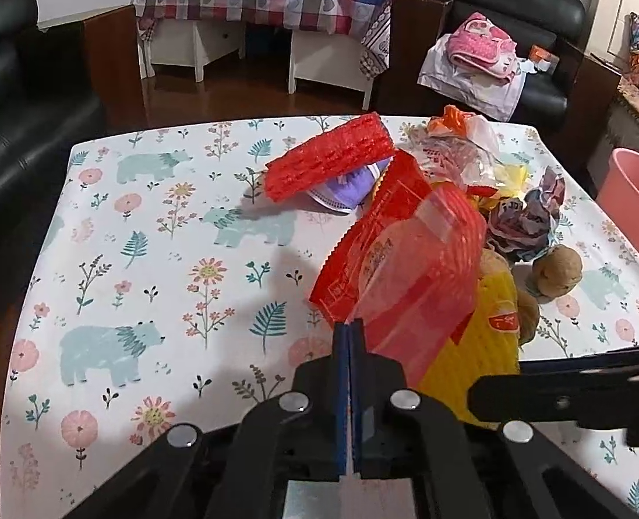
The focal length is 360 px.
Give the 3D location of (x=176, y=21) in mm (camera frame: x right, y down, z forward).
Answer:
(-737, -1154, 1390)

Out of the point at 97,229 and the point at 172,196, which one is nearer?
the point at 97,229

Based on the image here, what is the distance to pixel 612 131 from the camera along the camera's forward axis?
3.111 ft

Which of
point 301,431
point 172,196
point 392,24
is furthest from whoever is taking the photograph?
point 392,24

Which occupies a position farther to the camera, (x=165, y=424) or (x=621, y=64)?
(x=621, y=64)

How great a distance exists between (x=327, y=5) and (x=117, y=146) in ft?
4.071

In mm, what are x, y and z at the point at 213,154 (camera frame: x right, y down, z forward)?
(-93, -89, 293)

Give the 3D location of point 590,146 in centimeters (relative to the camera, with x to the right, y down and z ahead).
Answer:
(106.9, -44.1, 107.5)

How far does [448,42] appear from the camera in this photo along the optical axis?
110.7 centimetres

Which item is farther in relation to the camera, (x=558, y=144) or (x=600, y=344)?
(x=558, y=144)

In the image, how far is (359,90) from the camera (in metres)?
1.561

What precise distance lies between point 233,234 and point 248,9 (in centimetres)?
147.6

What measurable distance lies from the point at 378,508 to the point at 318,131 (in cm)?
29.9

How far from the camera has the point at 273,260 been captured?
0.732ft

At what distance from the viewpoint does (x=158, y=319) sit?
18.7cm

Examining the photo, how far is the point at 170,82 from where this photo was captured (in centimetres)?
162.2

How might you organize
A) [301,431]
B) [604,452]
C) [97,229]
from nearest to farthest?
[301,431], [604,452], [97,229]

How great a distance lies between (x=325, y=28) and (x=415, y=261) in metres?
1.415

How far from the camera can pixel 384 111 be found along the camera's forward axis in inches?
54.17

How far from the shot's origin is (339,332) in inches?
4.53

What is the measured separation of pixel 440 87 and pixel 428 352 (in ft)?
4.180

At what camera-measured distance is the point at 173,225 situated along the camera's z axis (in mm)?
236

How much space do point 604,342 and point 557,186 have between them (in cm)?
11.9
